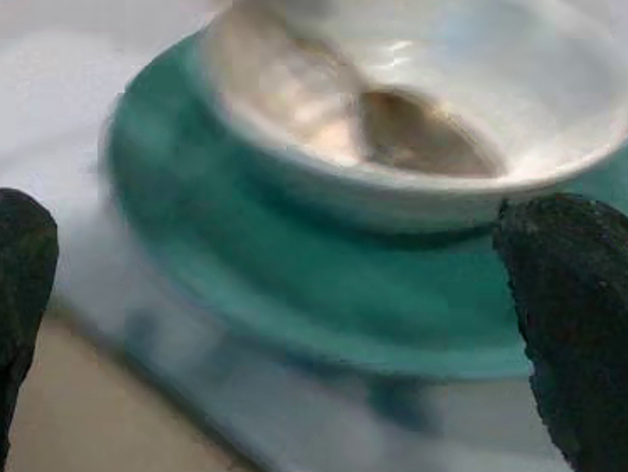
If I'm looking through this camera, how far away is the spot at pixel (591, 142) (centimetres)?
24.1 centimetres
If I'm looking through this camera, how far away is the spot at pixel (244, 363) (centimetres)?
21.8 centimetres
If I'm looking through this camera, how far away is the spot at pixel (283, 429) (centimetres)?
20.6 centimetres
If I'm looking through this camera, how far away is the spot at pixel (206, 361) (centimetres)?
21.7 centimetres
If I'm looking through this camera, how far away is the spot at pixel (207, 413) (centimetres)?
20.7 centimetres
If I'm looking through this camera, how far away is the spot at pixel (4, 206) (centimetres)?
8.6 centimetres
